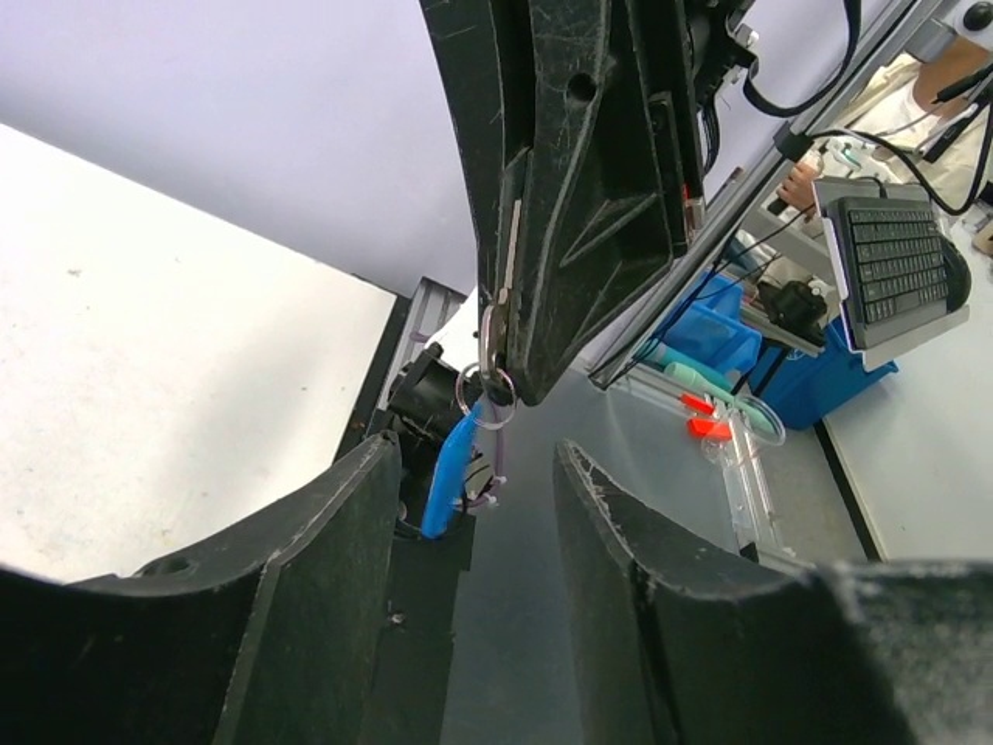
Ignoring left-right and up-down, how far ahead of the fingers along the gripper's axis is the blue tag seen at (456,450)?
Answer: About 0.008 m.
